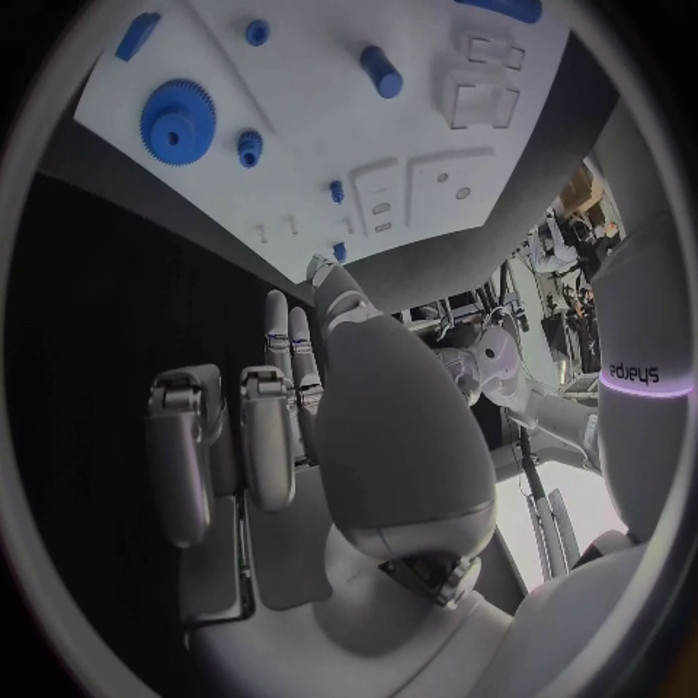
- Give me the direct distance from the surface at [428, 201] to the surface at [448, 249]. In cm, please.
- around 19.1 centimeters
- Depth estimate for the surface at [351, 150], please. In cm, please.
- around 15.3 centimeters
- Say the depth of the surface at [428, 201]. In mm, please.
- around 223 millimeters
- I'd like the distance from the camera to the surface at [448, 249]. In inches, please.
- around 14.7 inches
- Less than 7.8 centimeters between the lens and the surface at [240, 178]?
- nope
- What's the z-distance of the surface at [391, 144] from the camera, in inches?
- around 6.0 inches
